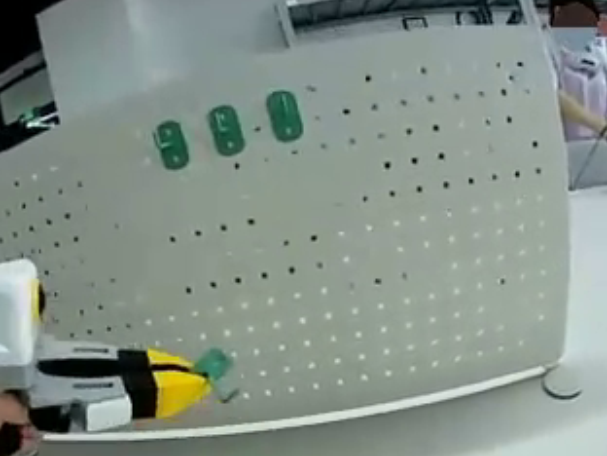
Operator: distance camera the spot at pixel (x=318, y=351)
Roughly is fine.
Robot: 40cm
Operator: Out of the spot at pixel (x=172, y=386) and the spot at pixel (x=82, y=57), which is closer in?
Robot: the spot at pixel (x=172, y=386)
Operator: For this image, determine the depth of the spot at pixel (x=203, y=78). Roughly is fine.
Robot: 34cm
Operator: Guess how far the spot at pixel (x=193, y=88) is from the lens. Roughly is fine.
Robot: 34cm
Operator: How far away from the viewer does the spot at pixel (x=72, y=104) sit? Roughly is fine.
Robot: 247cm
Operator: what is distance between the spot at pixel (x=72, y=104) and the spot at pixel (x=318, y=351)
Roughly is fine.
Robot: 281cm
